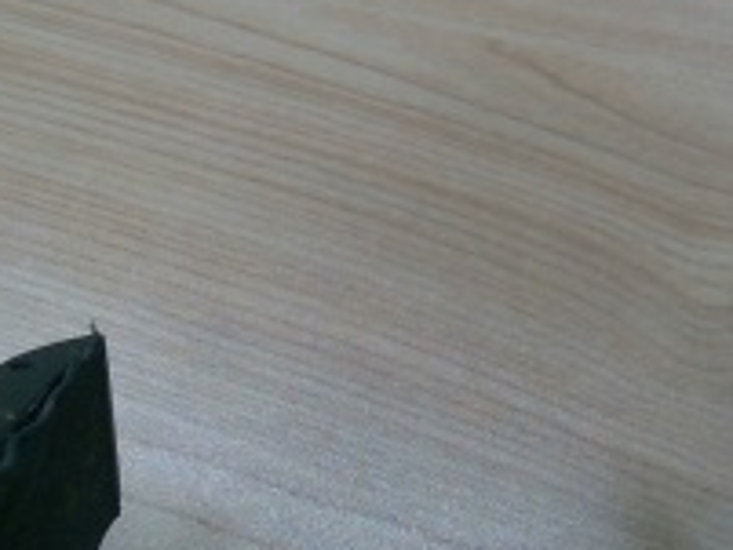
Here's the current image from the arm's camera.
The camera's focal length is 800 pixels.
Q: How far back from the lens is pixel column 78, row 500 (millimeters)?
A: 82
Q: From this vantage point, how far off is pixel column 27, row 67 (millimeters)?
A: 166
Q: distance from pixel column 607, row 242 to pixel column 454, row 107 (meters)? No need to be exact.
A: 0.04
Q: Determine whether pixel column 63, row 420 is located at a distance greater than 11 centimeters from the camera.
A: no
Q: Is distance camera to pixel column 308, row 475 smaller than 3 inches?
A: no
